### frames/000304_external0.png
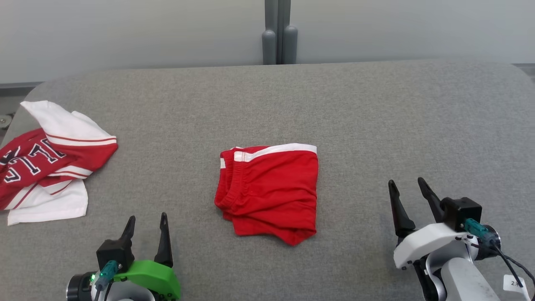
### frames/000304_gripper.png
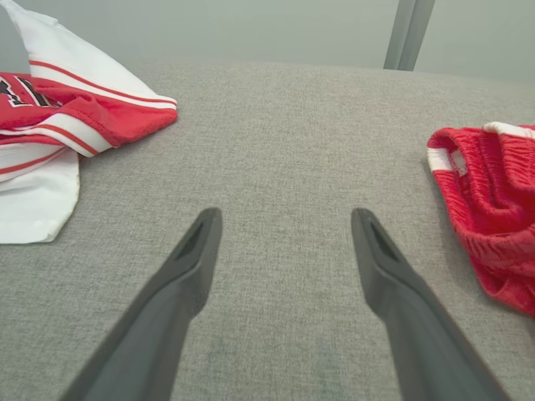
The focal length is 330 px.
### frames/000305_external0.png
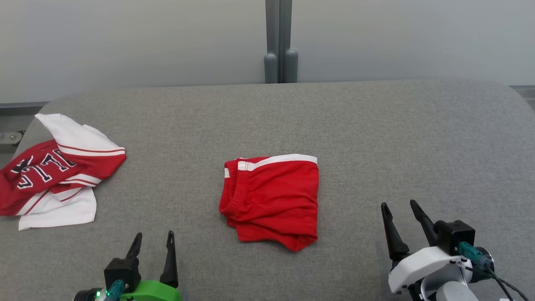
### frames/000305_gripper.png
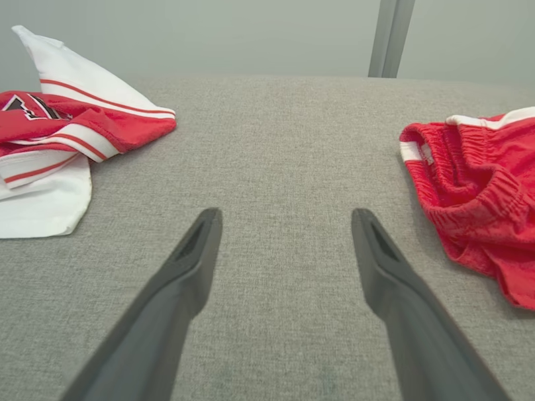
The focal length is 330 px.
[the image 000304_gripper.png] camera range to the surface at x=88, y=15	67.0 cm
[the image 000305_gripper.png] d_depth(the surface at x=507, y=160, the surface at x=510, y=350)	5.0 cm
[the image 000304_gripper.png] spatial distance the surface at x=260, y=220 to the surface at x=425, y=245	9.7 cm
